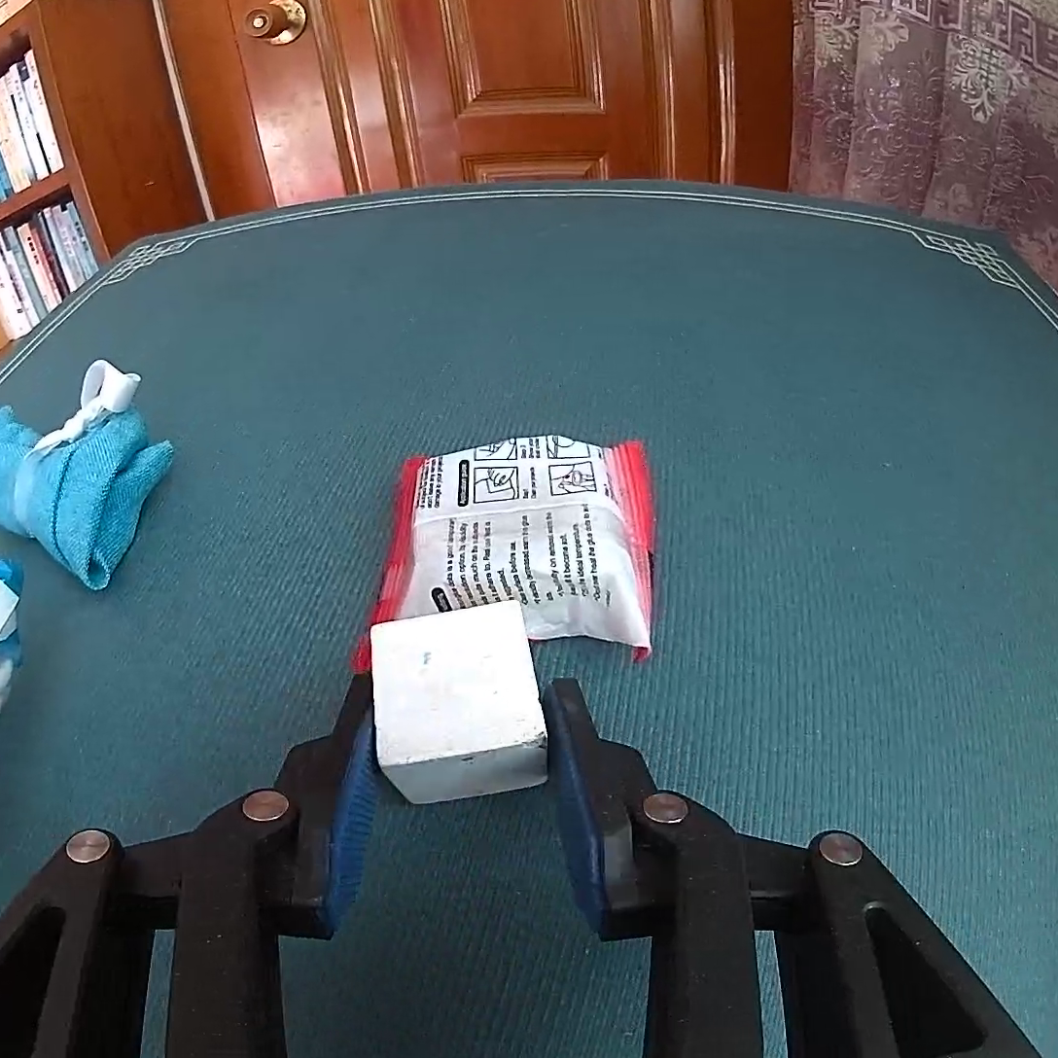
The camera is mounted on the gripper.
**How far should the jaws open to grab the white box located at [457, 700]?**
around 1.2 inches

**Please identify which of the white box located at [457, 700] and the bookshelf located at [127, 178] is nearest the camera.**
the white box

